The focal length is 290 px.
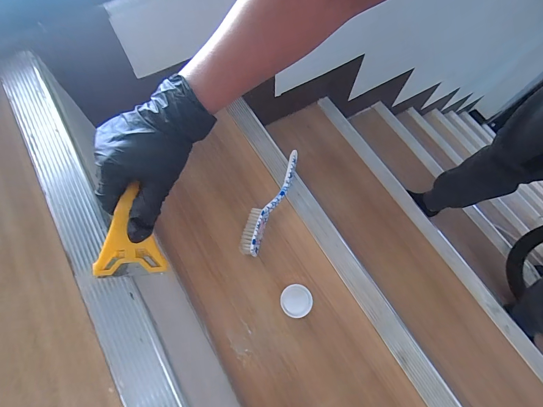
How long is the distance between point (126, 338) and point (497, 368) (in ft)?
2.444

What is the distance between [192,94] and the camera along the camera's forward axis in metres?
0.257

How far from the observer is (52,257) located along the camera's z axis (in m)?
0.279

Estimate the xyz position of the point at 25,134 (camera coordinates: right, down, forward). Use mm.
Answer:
(-275, -77, 326)

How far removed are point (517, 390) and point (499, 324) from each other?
0.124 metres

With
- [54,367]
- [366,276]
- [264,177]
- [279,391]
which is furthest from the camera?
[264,177]

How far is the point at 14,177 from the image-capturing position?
1.023ft

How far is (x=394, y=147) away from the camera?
112.9 centimetres

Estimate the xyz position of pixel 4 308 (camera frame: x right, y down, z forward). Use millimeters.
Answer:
(-242, 95, 264)

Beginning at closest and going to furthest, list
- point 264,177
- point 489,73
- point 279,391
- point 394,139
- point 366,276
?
point 279,391 < point 366,276 < point 264,177 < point 394,139 < point 489,73

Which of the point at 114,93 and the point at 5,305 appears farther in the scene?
the point at 114,93

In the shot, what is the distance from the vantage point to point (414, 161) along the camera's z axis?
1.141 metres

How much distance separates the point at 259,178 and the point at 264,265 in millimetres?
160

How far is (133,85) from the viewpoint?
501 mm

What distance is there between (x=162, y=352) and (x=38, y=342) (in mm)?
107

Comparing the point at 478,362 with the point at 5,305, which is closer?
the point at 5,305

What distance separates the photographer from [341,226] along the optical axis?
2.448 ft

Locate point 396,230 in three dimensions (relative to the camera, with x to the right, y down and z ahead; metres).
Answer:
(0.315, 0.068, 0.735)

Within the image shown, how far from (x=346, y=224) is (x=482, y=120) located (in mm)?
2124

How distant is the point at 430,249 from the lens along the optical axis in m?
0.714

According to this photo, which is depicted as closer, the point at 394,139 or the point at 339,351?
the point at 339,351

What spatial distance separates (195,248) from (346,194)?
0.439 m

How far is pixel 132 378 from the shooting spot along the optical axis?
0.804ft
